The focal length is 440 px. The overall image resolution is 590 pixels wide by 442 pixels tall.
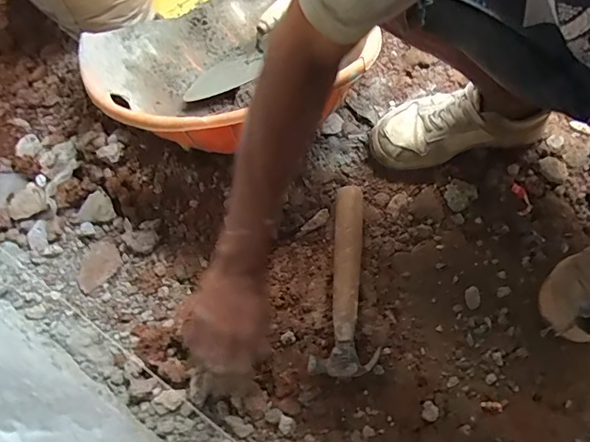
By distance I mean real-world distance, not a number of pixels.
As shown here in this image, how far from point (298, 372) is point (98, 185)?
411 millimetres

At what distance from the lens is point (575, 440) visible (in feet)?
1.810

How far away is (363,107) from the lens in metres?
0.749

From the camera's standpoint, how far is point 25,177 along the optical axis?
0.702 meters

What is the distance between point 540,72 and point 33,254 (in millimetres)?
720

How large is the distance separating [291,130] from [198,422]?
0.414 metres

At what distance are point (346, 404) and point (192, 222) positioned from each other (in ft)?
1.128

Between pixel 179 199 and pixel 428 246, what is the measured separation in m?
0.384

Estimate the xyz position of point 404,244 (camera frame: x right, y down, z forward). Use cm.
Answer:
(16.4, 3.5, 66.0)

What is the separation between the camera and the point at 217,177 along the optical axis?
0.698 m

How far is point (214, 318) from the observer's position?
0.496 m

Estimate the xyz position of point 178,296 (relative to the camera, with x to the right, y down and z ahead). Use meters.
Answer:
(-0.174, 0.113, 0.660)

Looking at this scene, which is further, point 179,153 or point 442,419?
point 179,153

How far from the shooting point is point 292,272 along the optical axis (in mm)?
643

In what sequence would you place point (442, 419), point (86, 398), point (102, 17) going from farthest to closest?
point (102, 17) > point (442, 419) > point (86, 398)

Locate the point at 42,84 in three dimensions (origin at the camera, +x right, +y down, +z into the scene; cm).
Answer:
(-44.5, -24.1, 78.1)

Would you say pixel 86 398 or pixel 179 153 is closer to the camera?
pixel 86 398

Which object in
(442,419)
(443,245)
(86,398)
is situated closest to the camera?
(86,398)

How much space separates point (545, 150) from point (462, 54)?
0.874 ft

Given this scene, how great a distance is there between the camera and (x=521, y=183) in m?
0.675

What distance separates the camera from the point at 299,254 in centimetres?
65.4

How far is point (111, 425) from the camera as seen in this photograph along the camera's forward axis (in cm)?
43.8
